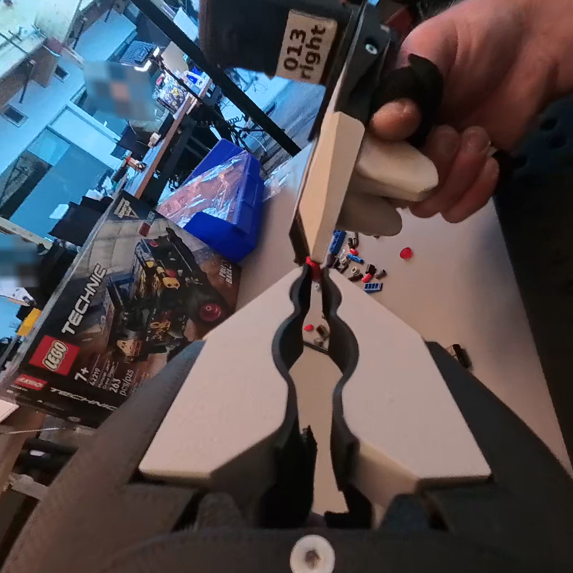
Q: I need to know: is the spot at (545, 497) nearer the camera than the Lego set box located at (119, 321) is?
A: Yes
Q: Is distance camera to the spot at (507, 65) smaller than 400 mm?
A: Yes
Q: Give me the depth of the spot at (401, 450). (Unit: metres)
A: It's roughly 0.064 m from the lens.
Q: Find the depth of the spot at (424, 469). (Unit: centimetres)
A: Close to 6.1 cm.
